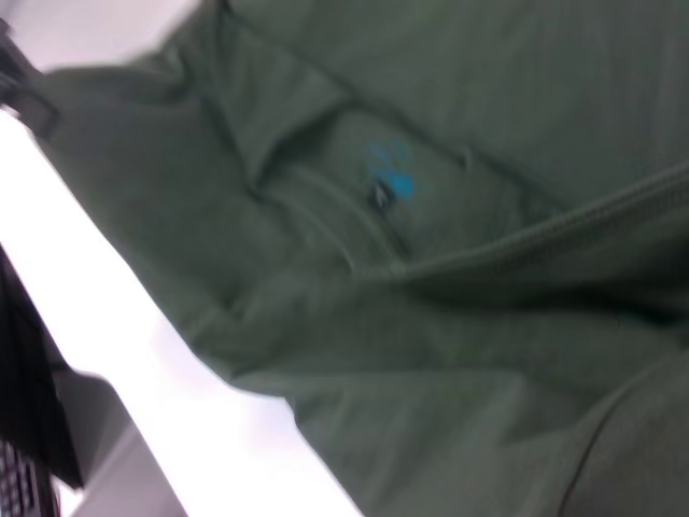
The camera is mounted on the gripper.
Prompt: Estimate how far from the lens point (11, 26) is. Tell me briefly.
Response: Looks like 73 cm.

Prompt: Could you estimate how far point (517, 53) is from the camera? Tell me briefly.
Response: Looks like 36 cm.

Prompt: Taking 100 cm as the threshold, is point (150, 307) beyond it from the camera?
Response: nope

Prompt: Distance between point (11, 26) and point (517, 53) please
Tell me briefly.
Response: 62 cm

